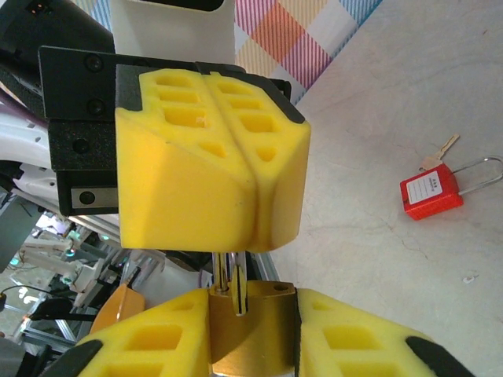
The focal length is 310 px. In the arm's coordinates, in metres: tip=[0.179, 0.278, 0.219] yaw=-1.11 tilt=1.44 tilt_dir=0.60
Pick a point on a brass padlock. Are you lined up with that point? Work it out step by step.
Brass padlock: at (251, 338)
Going straight down, the gripper lands at: (252, 305)
Gap right in the image ~ 0.002 m
Gap up in the image ~ -0.011 m
Image right, in the arm's axes = (cos(yaw), sin(yaw)) = (cos(-1.11), sin(-1.11)) = (0.445, -0.896)
Image up, in the arm's axes = (-sin(yaw), cos(yaw)) = (0.896, 0.445)
Move = gap right * image right + gap up * image up = 0.002 * (0.445, -0.896) + (-0.011) * (0.896, 0.445) = (-0.009, -0.007) m
Target = tip + move = (0.179, 0.278) + (-0.009, -0.007) = (0.170, 0.271) m
Length of the move = sqrt((-0.009)**2 + (-0.007)**2) = 0.011 m
Lined up (within 0.02 m)? 0.011 < 0.02, so yes
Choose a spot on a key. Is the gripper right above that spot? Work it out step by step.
Key: at (431, 162)
Going straight down, the gripper lands at: (252, 305)
Gap right in the image ~ 0.064 m
Gap up in the image ~ 0.223 m
Image right, in the arm's axes = (cos(yaw), sin(yaw)) = (cos(-1.11), sin(-1.11)) = (0.445, -0.896)
Image up, in the arm's axes = (-sin(yaw), cos(yaw)) = (0.896, 0.445)
Move = gap right * image right + gap up * image up = 0.064 * (0.445, -0.896) + 0.223 * (0.896, 0.445) = (0.228, 0.042) m
Target = tip + move = (0.179, 0.278) + (0.228, 0.042) = (0.407, 0.320) m
Length of the move = sqrt(0.228**2 + 0.042**2) = 0.232 m
Lined up (within 0.02 m)? 0.232 >= 0.02, so no
